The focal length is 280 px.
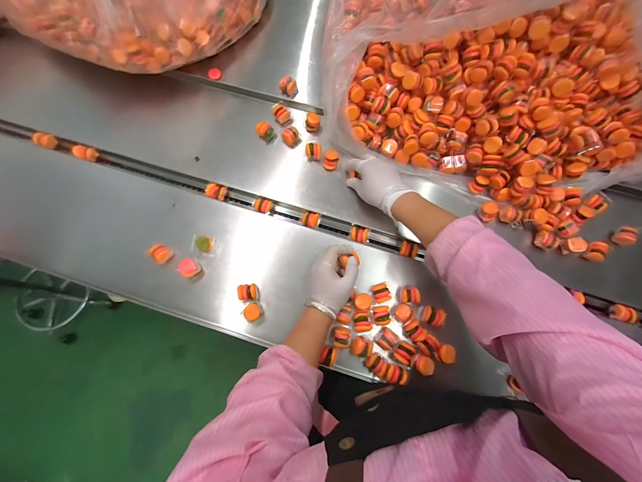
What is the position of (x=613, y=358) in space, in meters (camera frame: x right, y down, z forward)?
(0.253, 0.102, 0.244)

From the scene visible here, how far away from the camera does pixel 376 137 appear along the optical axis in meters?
0.59

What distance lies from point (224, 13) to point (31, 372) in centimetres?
146.6

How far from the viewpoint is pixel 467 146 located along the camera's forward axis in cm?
56.6

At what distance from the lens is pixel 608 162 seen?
1.807ft

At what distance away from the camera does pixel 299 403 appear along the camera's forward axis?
0.35 meters

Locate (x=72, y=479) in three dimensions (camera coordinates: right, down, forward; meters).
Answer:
(-0.954, 0.915, 1.079)

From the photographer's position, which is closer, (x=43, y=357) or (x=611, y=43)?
(x=611, y=43)

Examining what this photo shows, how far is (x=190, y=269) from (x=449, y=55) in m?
0.62

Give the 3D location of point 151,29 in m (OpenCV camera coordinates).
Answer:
(-0.327, -0.407, 0.543)

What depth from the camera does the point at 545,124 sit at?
520mm

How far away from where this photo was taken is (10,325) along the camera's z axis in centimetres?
109.6

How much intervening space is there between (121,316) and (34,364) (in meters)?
0.34

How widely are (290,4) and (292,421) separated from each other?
1.31 metres

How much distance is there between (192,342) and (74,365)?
45.8 centimetres

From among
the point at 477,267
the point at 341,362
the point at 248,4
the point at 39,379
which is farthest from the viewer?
the point at 39,379

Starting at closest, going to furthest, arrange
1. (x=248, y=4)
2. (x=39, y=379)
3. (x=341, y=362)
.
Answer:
(x=341, y=362) < (x=248, y=4) < (x=39, y=379)

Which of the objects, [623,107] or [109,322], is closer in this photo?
[623,107]

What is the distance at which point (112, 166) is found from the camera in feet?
2.05

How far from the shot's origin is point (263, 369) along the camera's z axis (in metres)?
0.36

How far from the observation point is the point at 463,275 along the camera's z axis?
366mm

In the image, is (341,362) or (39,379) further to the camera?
(39,379)

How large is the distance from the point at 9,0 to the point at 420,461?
3.148 feet
